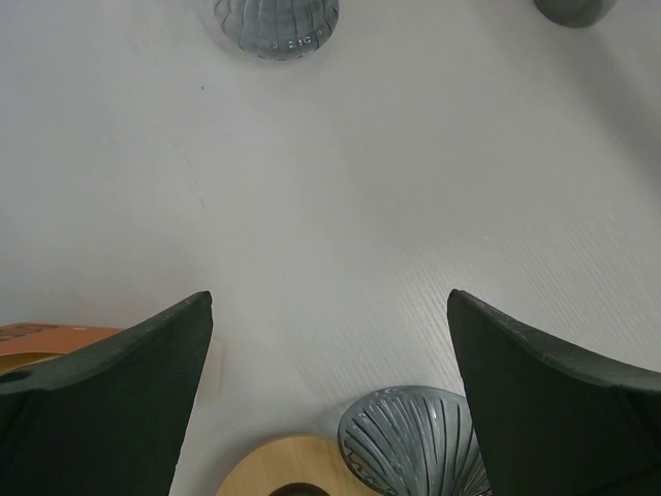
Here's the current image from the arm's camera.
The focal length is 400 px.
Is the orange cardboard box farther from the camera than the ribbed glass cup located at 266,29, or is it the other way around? ribbed glass cup
